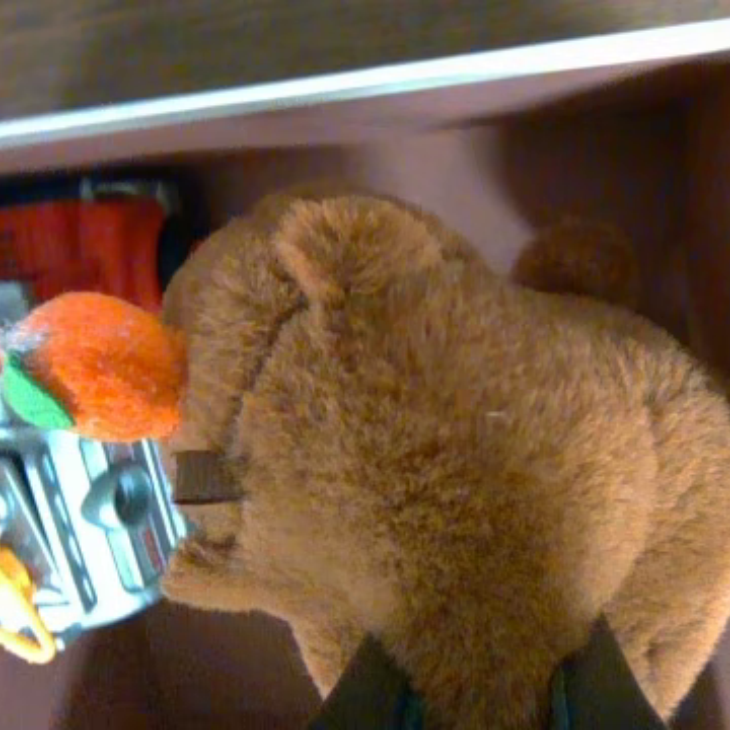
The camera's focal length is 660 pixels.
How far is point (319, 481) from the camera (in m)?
0.076
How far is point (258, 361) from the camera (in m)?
0.083
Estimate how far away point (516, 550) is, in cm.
7.4
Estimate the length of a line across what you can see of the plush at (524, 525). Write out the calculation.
Real span: about 8.5 cm
Opposite edges: (186, 362), (727, 623)
Span in pixels = sqrt((727 - 186)^2 + (623 - 362)^2) = 601 px
